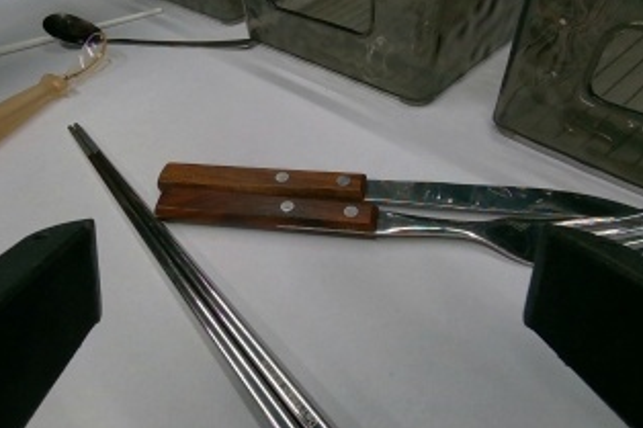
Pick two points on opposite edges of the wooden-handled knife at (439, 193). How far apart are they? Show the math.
True span: about 19.5 cm
Edge pixels: (160, 175), (632, 206)
Apparent span = sqrt((632 - 160)^2 + (206 - 175)^2) = 473 px
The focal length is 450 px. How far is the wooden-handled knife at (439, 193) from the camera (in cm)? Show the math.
Depth = focal length * true span / apparent span = 450 * 19.5 / 473 = 18.6 cm
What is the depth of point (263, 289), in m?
0.172
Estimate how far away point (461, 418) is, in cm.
13.0
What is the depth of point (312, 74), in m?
0.273
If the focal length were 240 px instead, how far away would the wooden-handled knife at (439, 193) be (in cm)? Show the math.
Depth = focal length * true span / apparent span = 240 * 19.5 / 473 = 9.9 cm
